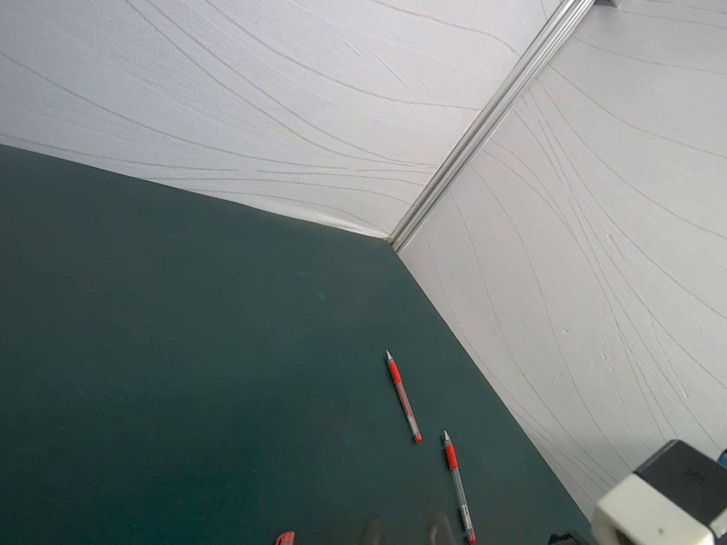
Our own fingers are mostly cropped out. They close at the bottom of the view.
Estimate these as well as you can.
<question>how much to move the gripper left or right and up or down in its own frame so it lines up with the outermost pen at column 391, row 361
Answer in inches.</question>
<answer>Left 0.4 inches / down 7.7 inches.</answer>
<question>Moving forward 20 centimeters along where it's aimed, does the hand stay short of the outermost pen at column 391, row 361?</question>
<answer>Yes.</answer>
